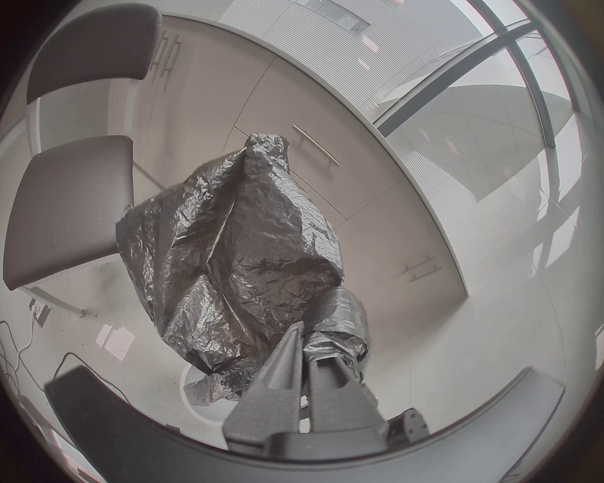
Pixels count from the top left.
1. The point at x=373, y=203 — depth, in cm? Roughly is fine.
46 centimeters
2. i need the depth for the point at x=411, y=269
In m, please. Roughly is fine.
0.59 meters
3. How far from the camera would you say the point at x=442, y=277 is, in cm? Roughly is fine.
58 centimeters
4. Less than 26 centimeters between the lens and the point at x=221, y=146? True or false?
False
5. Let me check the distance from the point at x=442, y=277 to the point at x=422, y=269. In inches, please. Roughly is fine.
5 inches
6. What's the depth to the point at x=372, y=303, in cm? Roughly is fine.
82 centimeters
